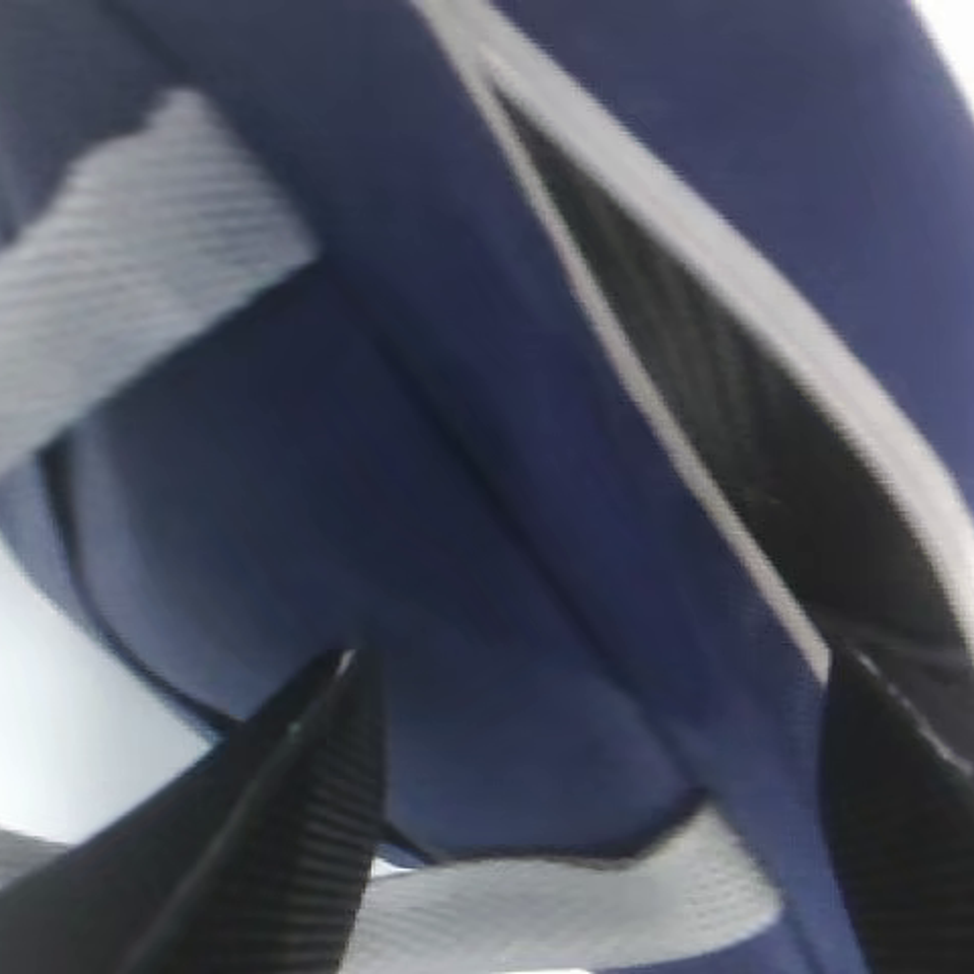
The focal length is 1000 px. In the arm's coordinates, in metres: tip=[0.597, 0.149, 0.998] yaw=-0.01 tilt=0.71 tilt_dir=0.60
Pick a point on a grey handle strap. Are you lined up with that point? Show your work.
Grey handle strap: pixel (569, 901)
Going straight down, the gripper lands at: (205, 578)
Gap right in the image: about 0.006 m
Gap up in the image: about -0.029 m
Image right, in the arm's axes = (cos(yaw), sin(yaw)) = (cos(-0.01), sin(-0.01)) = (1.000, -0.010)
Image up, in the arm's axes = (-sin(yaw), cos(yaw)) = (0.010, 1.000)
Move = gap right * image right + gap up * image up = 0.006 * (1.000, -0.010) + (-0.029) * (0.010, 1.000) = (0.006, -0.029) m
New position = tip + move = (0.597, 0.149) + (0.006, -0.029) = (0.603, 0.120) m
Length of the move = sqrt(0.006^2 + (-0.029)^2) = 0.030 m
Lined up (within 0.02 m)? 0.030 >= 0.02, so no
